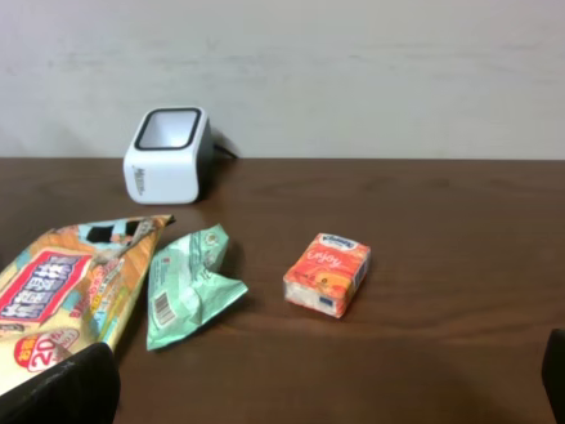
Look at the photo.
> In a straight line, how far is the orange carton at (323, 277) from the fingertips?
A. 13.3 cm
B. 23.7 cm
B
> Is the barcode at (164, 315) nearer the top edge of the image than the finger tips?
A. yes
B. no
A
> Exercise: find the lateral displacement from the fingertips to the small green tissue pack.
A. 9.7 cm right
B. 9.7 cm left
B
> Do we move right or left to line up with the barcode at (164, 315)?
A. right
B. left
B
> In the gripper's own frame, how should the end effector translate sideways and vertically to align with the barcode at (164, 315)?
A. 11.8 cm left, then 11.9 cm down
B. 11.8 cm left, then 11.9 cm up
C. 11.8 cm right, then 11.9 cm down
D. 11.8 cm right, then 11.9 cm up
A
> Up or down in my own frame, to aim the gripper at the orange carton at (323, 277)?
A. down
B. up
A
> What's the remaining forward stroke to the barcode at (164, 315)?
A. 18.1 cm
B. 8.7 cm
A
